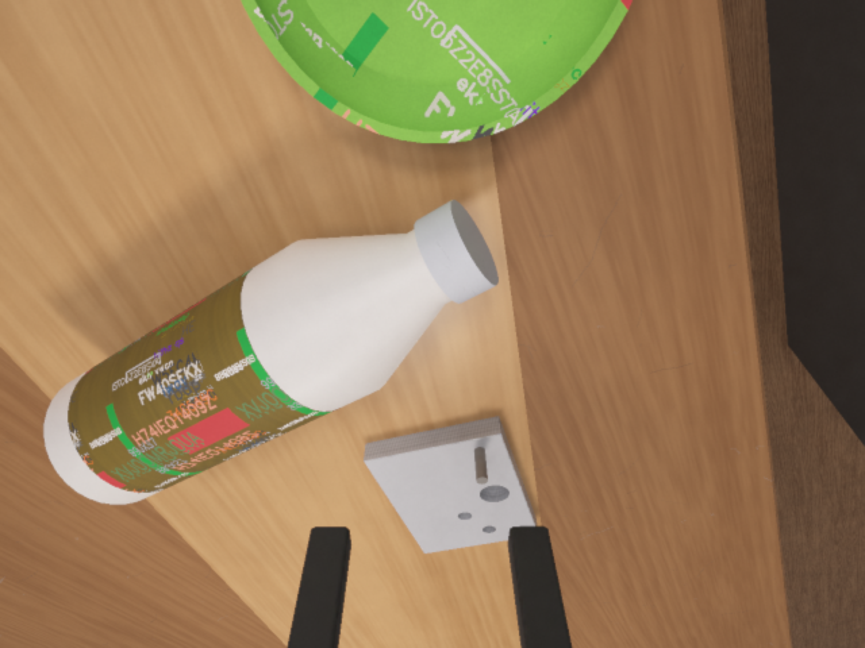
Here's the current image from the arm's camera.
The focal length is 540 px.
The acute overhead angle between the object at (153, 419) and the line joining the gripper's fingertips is 33°.
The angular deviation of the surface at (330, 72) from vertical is 38°.
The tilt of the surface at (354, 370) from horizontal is 27°.
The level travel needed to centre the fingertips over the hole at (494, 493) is 0.15 metres.
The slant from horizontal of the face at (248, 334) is 46°.
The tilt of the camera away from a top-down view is 40°.
